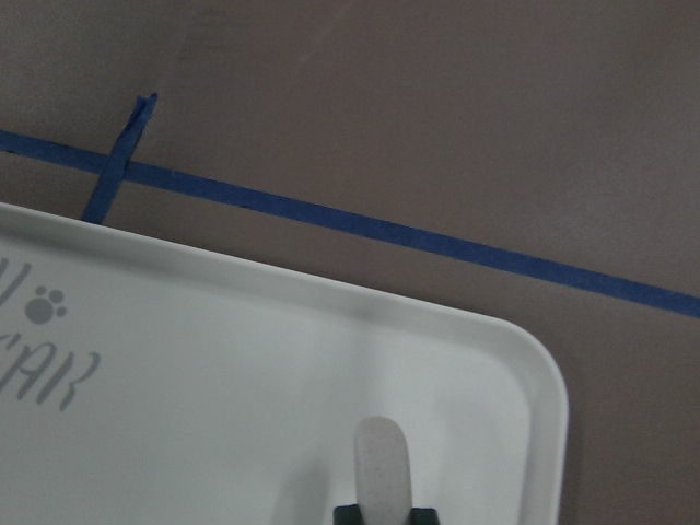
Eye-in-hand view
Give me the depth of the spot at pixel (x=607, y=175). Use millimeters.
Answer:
Roughly 256 millimeters.
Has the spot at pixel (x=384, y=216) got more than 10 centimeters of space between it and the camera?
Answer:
yes
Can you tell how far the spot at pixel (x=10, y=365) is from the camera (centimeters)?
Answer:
21.3 centimeters, roughly.
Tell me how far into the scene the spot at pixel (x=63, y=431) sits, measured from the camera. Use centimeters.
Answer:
Looks like 20.7 centimeters.
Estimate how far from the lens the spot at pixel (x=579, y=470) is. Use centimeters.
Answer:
The depth is 21.2 centimeters.
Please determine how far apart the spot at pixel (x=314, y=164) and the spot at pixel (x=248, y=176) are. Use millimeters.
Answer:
Looks like 32 millimeters.
